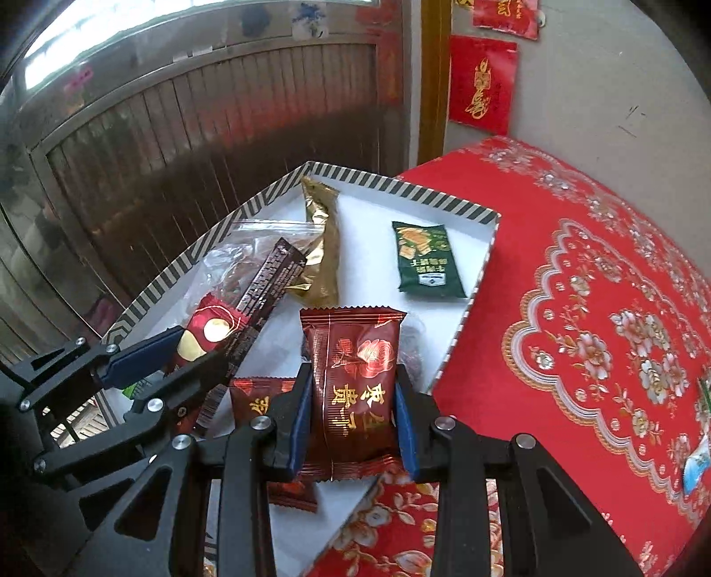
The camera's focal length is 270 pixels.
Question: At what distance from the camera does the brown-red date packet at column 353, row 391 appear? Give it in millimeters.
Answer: 102

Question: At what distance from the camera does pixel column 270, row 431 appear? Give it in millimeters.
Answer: 74

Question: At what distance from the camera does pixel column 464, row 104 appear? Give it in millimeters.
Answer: 522

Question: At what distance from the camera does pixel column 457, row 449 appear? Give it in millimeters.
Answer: 64

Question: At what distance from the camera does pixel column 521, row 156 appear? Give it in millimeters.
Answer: 410

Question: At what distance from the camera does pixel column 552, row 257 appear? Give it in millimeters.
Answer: 234

